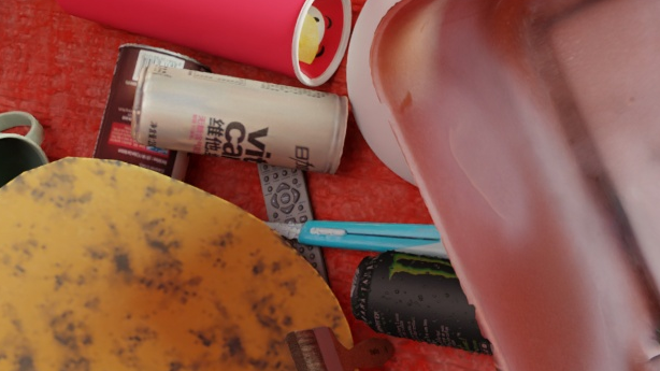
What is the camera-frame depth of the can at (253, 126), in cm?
64.5
